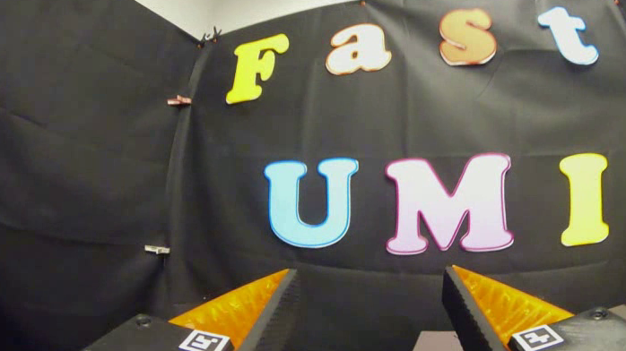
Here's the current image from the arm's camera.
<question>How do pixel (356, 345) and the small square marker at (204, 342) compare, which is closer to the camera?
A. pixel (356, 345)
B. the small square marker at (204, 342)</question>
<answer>B</answer>
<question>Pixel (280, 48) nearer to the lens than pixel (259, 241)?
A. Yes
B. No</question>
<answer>B</answer>
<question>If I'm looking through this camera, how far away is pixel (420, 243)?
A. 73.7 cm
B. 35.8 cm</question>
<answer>A</answer>
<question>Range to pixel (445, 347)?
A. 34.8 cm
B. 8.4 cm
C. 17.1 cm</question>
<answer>A</answer>
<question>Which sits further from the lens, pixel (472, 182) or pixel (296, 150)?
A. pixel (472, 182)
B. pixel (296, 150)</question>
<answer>B</answer>
